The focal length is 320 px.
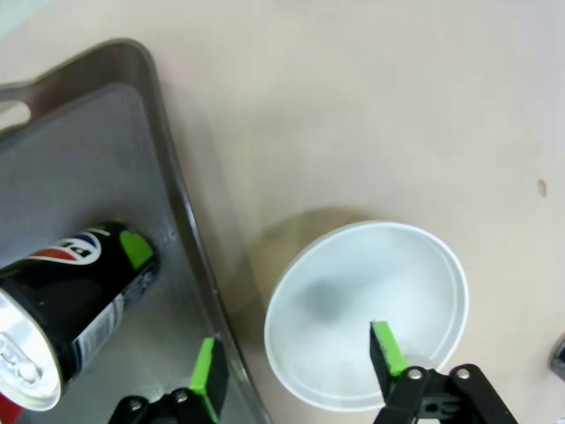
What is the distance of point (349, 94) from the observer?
0.178 m

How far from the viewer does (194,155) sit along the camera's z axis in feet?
0.590

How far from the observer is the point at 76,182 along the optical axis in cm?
17.6

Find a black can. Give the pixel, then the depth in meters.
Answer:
(79, 291), 0.104 meters

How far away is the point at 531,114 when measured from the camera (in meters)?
0.185

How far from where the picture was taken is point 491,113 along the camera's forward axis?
18.4 cm

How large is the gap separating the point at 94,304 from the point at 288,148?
13.0cm

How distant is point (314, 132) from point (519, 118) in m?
0.161

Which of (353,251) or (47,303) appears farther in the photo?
(353,251)

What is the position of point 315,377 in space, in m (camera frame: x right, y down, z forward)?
(0.020, 0.095, 0.173)

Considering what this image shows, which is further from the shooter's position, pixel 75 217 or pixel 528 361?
pixel 528 361

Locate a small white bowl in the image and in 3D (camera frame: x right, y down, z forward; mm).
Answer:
[353,283], at (45, 42, 196)

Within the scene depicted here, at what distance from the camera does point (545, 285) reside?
0.689 ft

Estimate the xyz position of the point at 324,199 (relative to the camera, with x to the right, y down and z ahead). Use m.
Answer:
(0.025, -0.010, 0.188)

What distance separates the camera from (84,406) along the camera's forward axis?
0.673 feet

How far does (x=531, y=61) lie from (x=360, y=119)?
6.61 inches

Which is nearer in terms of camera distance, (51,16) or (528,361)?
(51,16)

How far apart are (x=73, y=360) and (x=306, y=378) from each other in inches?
5.00

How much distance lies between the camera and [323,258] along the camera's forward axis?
189mm
